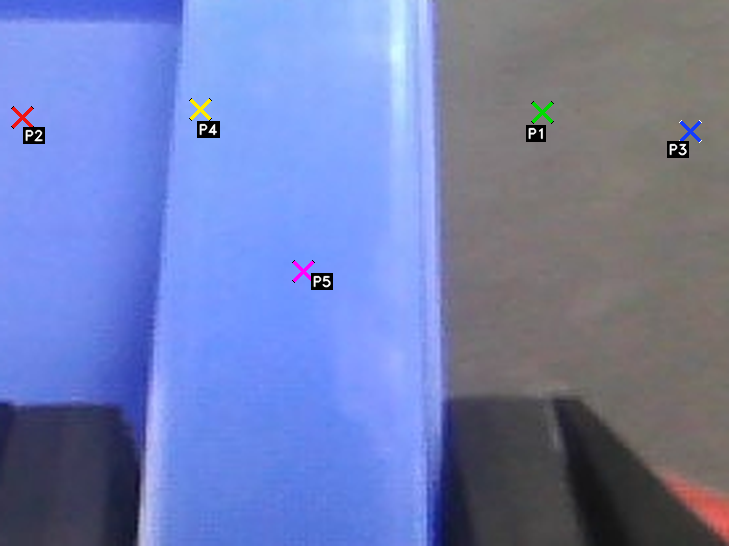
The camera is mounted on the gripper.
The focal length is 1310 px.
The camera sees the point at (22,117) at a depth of 307 mm.
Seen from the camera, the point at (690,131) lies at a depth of 494 mm.
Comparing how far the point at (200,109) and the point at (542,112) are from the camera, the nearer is the point at (200,109).
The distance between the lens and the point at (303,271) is 105 mm.
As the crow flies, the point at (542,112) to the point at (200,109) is 384 mm.
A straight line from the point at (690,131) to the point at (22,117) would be 274 mm long.
